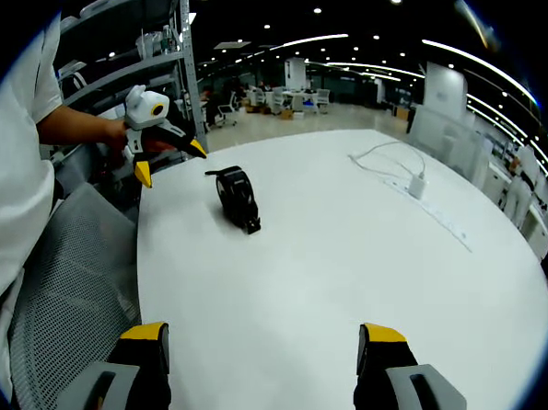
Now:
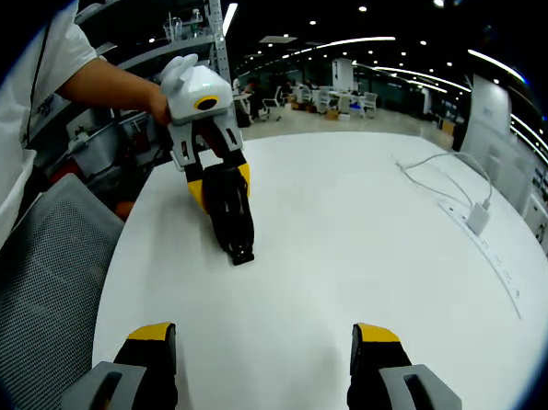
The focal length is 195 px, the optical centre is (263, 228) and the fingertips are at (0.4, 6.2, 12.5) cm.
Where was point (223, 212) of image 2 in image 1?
[240, 198]
